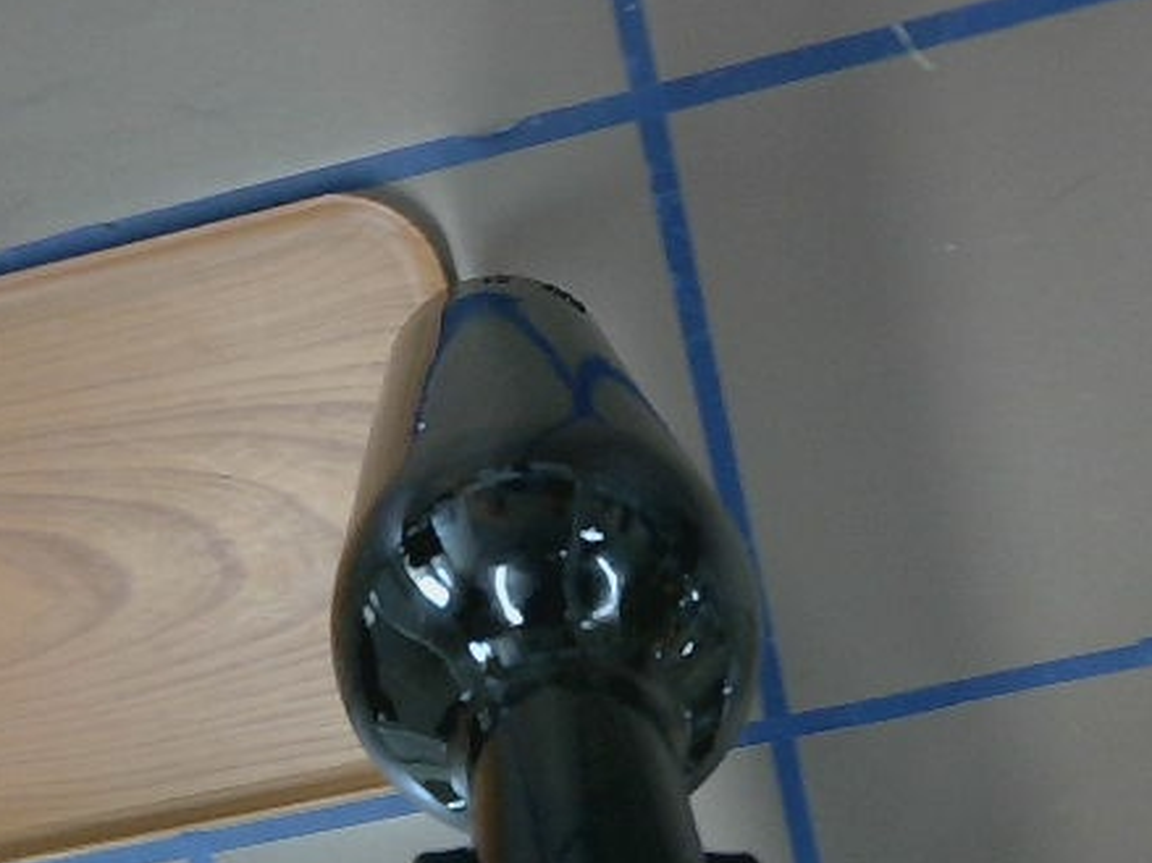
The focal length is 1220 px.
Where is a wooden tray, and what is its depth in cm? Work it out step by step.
Pixel: (6, 531)
Endpoints: (20, 273), (156, 831)
Apparent size = √((156 - 20)² + (831 - 273)²) = 574 px
True size ≈ 22.8 cm
Distance = focal length × true size / apparent size = 1220 × 22.8 / 574 = 48.5 cm
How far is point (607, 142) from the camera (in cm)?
41.5
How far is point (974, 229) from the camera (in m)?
0.420
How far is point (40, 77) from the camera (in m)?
0.414
